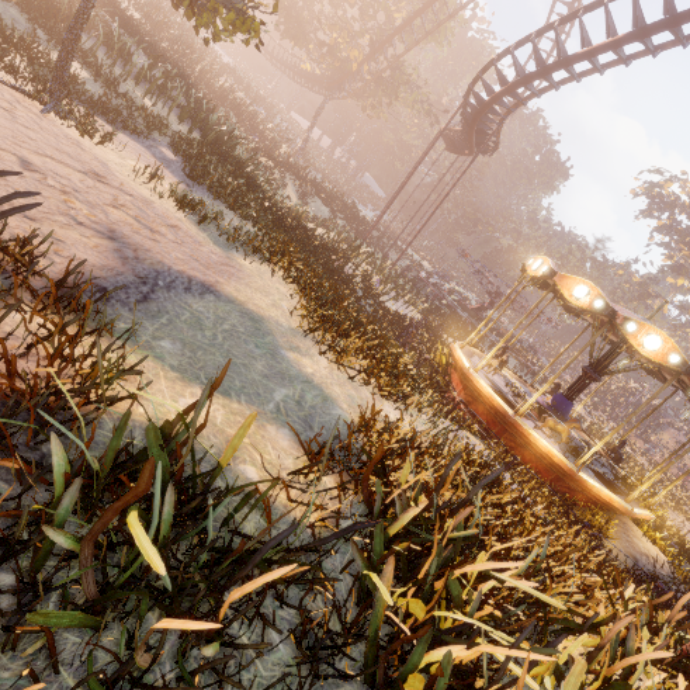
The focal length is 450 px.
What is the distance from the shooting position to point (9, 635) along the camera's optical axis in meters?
1.94

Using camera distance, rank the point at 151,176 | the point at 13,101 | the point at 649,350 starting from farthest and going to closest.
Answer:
the point at 649,350
the point at 151,176
the point at 13,101

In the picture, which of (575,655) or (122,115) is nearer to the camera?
(575,655)

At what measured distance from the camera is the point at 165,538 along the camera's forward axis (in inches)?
95.6

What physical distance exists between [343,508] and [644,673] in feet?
15.8

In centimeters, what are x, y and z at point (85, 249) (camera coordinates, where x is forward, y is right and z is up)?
(527, -302, 110)

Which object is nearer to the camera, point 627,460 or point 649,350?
point 649,350

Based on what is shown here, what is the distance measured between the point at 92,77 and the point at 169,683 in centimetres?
1406

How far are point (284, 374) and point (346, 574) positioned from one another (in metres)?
2.79

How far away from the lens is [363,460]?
494cm

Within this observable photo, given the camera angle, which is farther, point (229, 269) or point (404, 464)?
point (229, 269)

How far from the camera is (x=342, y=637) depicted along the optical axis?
2855mm

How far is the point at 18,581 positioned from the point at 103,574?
1.28 ft

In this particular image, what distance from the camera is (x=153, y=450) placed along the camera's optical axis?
261 centimetres

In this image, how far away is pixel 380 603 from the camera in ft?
9.32

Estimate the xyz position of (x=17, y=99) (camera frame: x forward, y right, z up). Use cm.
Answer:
(793, -564, 422)

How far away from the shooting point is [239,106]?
3313cm

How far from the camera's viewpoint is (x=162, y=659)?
2.31m

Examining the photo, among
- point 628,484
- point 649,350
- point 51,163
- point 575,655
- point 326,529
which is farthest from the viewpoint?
point 628,484

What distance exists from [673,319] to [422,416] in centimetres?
8329

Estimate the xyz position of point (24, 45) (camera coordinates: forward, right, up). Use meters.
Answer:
(9.71, -6.73, 6.27)

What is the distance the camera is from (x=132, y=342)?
173 inches

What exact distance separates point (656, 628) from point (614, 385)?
55192 millimetres
